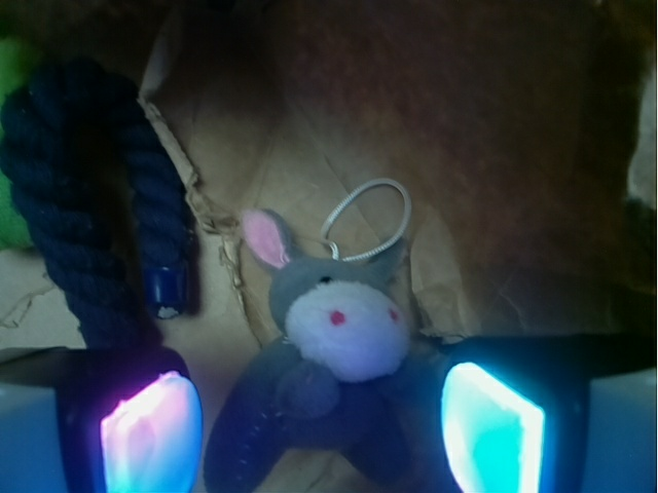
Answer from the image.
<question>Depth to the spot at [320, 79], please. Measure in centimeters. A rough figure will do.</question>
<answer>It's about 12 centimeters away.</answer>
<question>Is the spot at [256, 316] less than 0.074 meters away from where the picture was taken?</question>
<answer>No</answer>
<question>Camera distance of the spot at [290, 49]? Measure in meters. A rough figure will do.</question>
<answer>Depth: 0.12 meters.</answer>
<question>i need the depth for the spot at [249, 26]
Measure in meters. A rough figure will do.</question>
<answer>About 0.12 meters.</answer>
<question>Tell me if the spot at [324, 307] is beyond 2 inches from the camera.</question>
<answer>Yes</answer>
